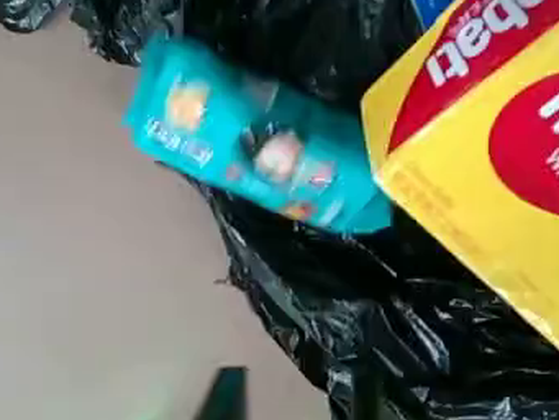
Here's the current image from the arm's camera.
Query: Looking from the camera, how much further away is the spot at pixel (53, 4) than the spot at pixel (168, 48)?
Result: 1.6 inches
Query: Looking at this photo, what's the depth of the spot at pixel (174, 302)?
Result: 15.8 inches
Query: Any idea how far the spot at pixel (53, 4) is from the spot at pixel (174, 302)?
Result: 7.7 inches
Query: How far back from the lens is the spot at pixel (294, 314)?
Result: 11.6 inches
